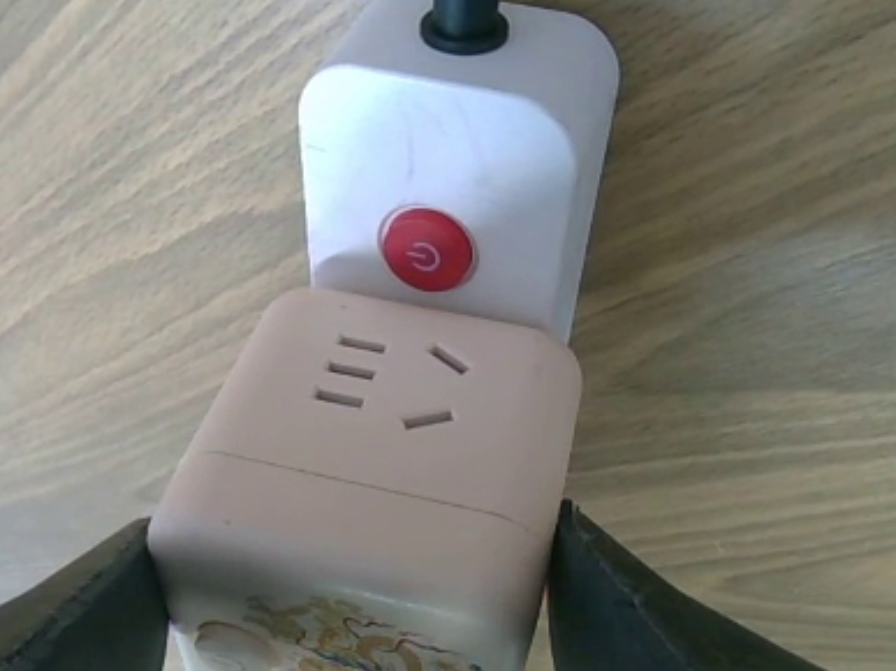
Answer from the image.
Does the straight-line distance between the gripper's fingertips and the plug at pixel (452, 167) exceed 3cm? True or false?
True
Considering only the image's vertical axis, to reach the plug, which way does the beige cube adapter need to move?
up
